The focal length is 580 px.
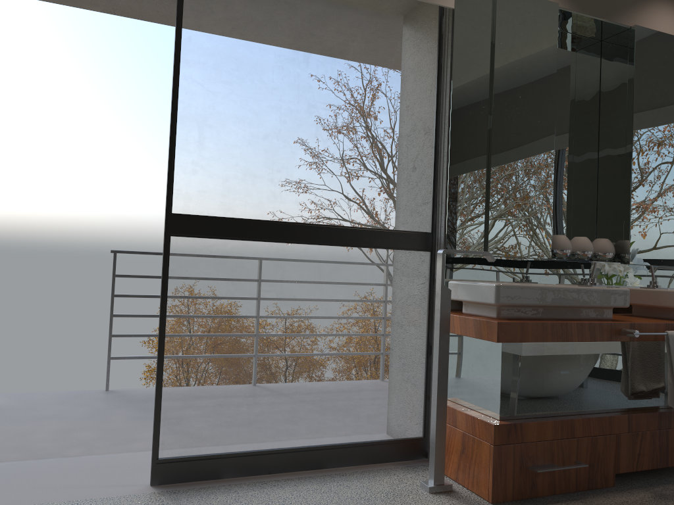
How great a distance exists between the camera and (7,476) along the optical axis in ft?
7.65

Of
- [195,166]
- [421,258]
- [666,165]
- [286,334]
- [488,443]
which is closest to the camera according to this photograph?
[488,443]

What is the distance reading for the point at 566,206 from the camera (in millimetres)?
3325

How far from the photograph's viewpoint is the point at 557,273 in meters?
3.01

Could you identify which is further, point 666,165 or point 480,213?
point 666,165

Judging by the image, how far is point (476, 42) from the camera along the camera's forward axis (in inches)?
112

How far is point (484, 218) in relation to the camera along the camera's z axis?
9.31 feet

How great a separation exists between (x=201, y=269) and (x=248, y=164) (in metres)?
0.96

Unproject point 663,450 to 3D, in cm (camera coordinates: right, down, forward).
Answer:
(147, 92, 263)

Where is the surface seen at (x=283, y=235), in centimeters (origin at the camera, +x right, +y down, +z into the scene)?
(-23, -5, 253)

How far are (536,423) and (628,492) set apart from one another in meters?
0.54

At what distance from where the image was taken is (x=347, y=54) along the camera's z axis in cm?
821

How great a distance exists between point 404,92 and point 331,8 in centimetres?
163

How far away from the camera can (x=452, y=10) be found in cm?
280

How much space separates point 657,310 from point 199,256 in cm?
650

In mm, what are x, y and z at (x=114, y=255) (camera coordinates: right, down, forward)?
(-1503, 59, 3937)

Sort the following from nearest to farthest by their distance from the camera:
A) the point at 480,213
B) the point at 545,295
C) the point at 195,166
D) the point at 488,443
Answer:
the point at 488,443
the point at 545,295
the point at 480,213
the point at 195,166

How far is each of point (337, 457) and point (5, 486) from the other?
4.34 feet

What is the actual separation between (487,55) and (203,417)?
603cm

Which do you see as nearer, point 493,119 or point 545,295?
point 545,295

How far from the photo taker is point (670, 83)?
3.33 m

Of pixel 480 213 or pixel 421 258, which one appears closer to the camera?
pixel 480 213

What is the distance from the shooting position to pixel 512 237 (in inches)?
113
